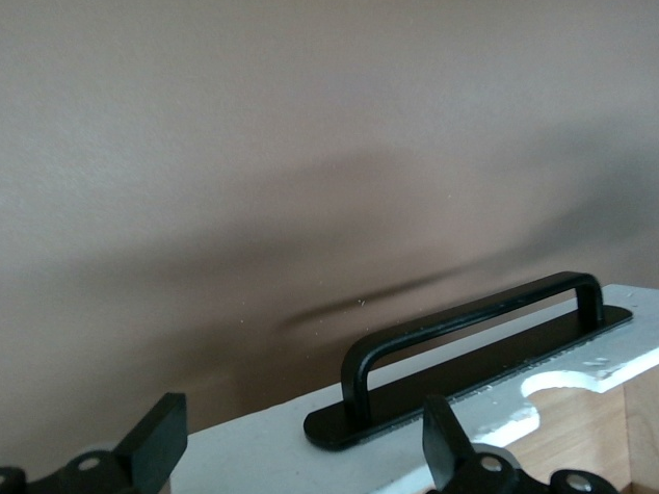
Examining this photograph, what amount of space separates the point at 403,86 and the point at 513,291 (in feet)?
0.64

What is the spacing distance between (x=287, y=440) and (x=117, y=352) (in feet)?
0.47

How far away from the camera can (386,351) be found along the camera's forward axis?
195 millimetres

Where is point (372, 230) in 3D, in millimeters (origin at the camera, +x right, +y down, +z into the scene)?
(36, -14, 339)

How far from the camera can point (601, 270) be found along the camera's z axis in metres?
0.48

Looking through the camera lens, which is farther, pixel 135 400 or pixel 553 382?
pixel 135 400

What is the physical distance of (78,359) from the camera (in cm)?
25.5

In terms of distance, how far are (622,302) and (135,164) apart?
1.143 feet

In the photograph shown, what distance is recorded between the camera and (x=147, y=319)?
270mm

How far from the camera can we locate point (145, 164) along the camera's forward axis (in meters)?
0.26

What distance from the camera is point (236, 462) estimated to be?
6.92 inches

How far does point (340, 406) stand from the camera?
199mm

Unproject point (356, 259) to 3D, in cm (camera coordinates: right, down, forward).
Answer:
(2.2, 1.0, 33.5)

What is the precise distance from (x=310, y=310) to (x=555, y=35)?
374mm

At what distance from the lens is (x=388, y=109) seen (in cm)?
33.5

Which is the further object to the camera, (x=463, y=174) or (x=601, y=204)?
(x=601, y=204)

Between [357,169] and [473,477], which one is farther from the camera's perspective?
[357,169]

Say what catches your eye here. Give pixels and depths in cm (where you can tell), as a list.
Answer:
- panel (257, 445): 18.5 cm
- handle (474, 325)
